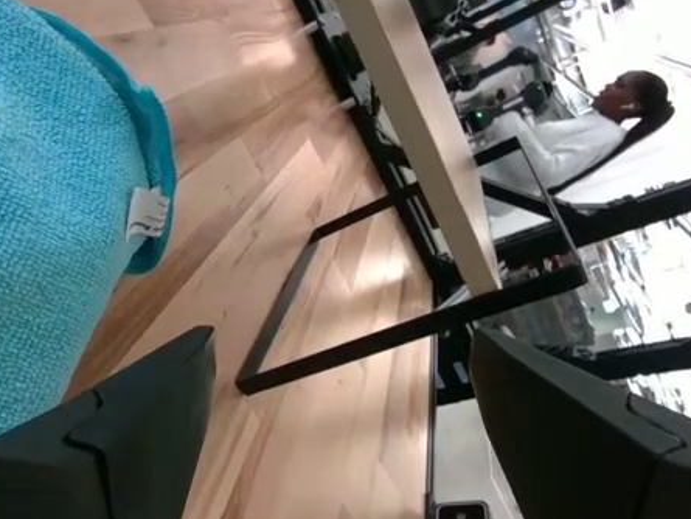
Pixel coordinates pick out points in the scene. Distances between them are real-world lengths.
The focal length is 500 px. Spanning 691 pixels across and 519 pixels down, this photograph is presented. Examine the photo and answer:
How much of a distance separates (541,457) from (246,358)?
0.236m

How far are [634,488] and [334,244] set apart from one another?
17.10 inches

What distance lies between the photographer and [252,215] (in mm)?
367

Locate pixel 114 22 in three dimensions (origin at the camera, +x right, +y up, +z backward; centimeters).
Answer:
(-14.1, 14.4, -29.6)

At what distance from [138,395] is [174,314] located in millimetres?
194

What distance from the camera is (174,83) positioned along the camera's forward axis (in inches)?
13.18

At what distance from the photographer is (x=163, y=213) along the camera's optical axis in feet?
0.651

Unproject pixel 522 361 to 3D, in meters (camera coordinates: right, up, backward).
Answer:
(0.031, -0.018, -0.090)

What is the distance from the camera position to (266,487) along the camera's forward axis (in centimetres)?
27.3

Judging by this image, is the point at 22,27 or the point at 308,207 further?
the point at 308,207

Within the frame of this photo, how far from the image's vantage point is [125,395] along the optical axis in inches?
2.75

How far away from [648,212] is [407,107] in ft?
2.069

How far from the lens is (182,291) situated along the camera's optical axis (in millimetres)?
266

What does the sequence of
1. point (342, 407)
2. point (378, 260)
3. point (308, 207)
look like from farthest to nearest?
point (378, 260)
point (308, 207)
point (342, 407)

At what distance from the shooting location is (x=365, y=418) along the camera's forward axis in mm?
419

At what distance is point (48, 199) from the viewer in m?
0.154

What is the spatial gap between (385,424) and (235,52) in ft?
1.176

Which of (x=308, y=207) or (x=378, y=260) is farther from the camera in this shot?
(x=378, y=260)

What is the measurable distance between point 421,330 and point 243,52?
34.5 centimetres

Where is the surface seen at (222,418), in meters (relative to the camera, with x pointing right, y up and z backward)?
(-0.065, -0.084, -0.260)

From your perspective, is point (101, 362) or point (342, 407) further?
point (342, 407)

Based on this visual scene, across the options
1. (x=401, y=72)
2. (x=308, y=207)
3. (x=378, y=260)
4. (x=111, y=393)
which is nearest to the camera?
(x=111, y=393)

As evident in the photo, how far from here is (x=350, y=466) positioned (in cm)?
36.5
